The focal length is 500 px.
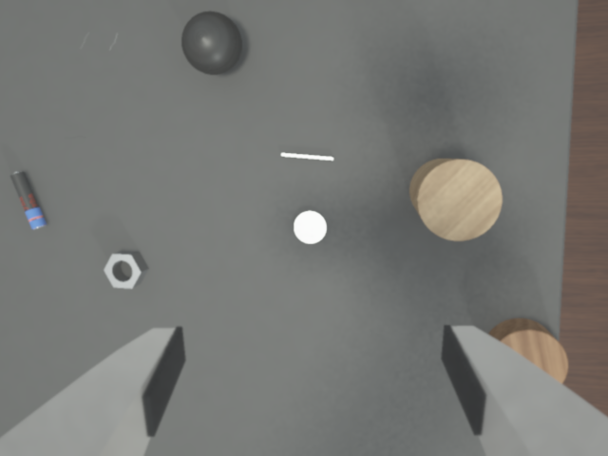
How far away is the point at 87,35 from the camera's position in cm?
36.6

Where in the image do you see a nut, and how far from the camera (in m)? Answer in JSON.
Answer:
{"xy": [118, 274], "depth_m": 0.382}

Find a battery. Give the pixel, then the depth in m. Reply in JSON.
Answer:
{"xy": [28, 199], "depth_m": 0.381}

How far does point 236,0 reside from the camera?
0.346 metres

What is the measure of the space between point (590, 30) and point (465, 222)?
101.4 centimetres

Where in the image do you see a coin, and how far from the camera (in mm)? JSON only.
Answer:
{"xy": [310, 227], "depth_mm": 359}

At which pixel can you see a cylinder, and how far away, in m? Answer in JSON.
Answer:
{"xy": [456, 198], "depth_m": 0.263}

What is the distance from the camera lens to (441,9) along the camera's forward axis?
1.072 feet

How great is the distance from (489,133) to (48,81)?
32.1 centimetres

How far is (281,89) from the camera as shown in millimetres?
350

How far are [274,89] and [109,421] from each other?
0.931 feet

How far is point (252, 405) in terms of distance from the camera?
38.8 cm

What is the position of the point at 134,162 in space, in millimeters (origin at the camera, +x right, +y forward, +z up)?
(-127, 374, 48)

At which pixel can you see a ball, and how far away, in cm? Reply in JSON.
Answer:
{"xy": [212, 43], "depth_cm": 31.4}

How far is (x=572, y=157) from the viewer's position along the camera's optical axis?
107.9 cm

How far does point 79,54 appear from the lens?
1.210 feet

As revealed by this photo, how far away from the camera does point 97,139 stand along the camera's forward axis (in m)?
0.376

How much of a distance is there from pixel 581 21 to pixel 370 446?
1034 millimetres

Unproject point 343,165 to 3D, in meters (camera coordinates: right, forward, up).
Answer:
(0.028, 0.351, 0.044)
